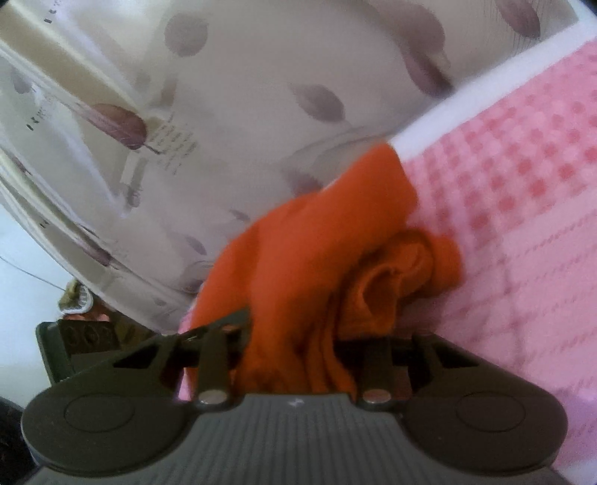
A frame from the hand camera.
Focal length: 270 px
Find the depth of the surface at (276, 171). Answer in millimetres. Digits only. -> 474
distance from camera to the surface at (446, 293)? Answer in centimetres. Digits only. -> 15.2
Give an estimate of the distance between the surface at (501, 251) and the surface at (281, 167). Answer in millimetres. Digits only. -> 392
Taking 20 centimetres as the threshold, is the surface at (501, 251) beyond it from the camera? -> no
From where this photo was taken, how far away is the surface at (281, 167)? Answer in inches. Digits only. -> 18.4
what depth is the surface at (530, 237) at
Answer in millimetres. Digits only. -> 117
